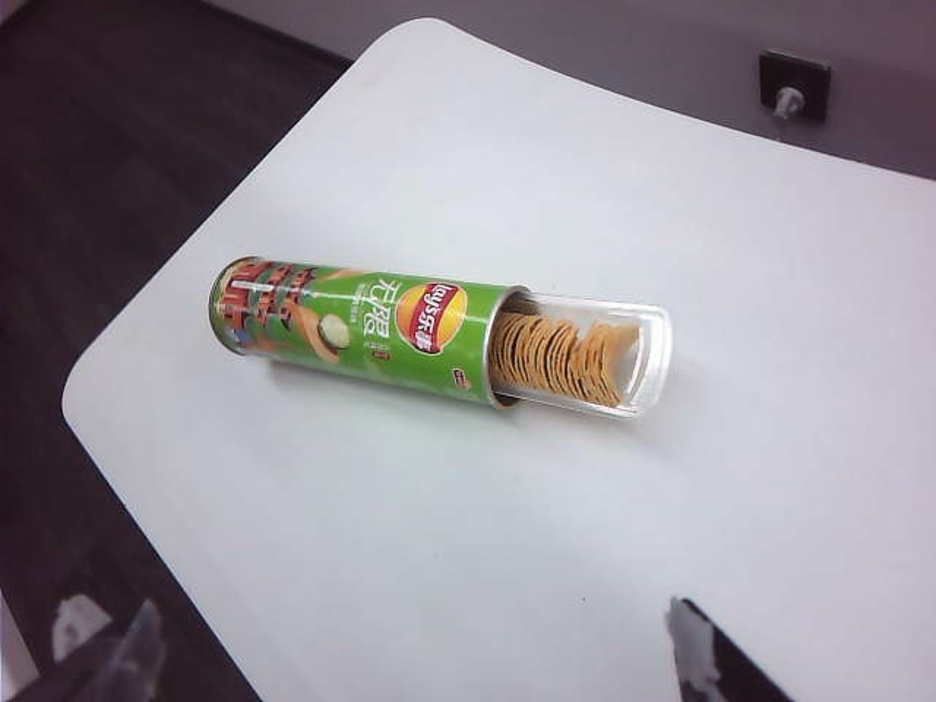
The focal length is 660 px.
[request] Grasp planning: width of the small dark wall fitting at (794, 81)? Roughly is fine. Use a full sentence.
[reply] To grasp the small dark wall fitting at (794, 81), the gripper must open about 9 centimetres.
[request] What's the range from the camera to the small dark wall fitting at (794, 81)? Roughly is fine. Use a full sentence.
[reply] Seen from the camera, the small dark wall fitting at (794, 81) lies at a depth of 84 centimetres.
